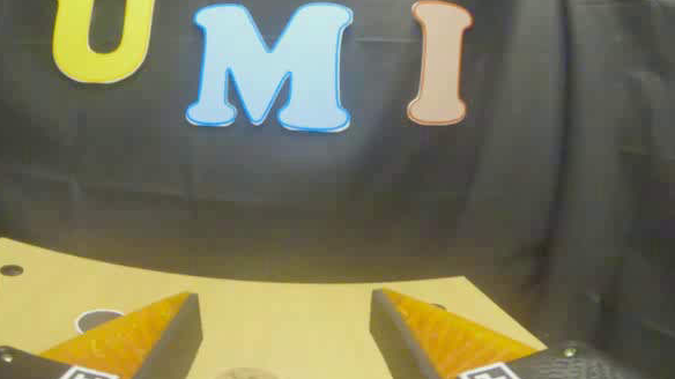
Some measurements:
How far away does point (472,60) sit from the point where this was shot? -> 31.6 in
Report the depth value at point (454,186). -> 33.6 in
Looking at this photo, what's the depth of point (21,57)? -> 25.5 in
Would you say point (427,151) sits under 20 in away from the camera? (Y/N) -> N
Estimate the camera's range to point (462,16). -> 30.5 in
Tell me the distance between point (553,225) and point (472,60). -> 20.2 in
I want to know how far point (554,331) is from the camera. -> 32.5 in
